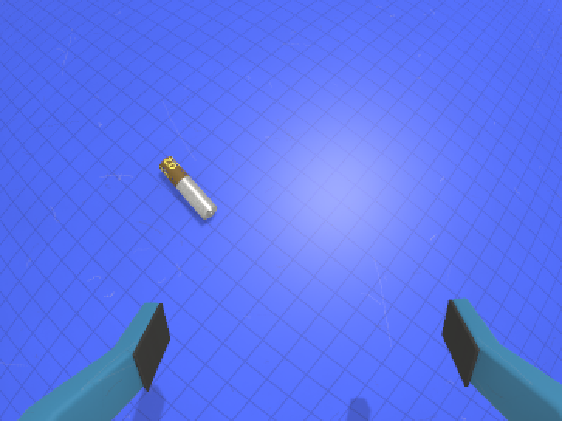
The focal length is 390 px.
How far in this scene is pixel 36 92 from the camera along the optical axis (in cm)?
25.4

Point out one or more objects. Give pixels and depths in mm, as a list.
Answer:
- battery (188, 188): 221 mm

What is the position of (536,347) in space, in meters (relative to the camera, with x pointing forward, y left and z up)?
(0.208, -0.167, -0.087)

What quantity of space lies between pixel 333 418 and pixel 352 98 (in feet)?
0.669

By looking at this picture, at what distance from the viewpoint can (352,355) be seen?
20.3 centimetres

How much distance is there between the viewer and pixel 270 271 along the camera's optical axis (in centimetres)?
21.8

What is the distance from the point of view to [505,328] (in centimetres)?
21.2

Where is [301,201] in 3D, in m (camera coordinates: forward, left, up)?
(0.233, -0.012, 0.005)

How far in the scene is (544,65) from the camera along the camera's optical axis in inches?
11.65

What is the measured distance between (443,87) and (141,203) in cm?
22.9

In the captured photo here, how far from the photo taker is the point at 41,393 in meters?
0.184

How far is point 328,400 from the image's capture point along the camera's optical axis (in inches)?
7.65

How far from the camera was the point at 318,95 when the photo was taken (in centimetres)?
26.1
